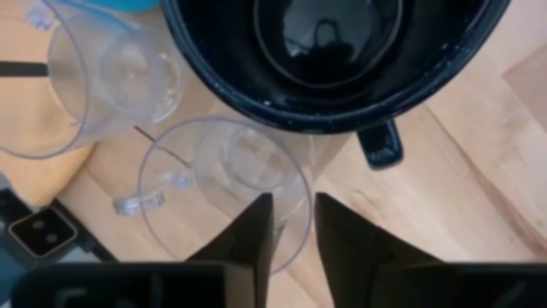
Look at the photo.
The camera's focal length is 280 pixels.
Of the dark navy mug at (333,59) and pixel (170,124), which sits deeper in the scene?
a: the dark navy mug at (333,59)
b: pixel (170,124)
b
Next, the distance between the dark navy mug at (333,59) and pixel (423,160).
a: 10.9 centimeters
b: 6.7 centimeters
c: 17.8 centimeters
a
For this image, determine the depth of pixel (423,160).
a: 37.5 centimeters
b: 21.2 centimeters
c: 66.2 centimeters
b
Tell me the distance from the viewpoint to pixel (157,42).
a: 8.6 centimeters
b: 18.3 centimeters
b
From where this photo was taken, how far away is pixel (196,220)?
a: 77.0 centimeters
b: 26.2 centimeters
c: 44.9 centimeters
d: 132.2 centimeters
b
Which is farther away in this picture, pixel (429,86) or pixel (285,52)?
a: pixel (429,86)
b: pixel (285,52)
b
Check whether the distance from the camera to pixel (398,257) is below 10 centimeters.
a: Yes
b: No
a
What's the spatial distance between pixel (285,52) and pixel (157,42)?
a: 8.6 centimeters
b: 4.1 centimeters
a
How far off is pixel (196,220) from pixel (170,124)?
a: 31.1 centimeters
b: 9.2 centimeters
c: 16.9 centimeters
b
